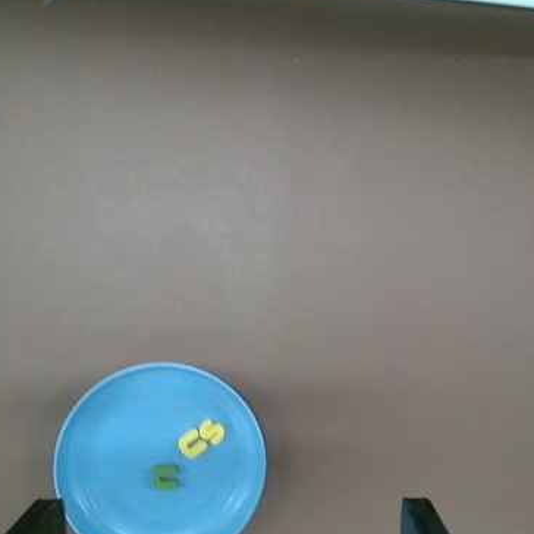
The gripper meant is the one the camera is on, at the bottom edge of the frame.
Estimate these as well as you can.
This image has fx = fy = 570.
The approach depth from the fingertips to the blue plate @ x=151, y=517 is about 37.5 centimetres.
For the TCP to aim directly at the blue plate @ x=151, y=517, the required in-plane correction is 10.7 centimetres left and 18.8 centimetres down.
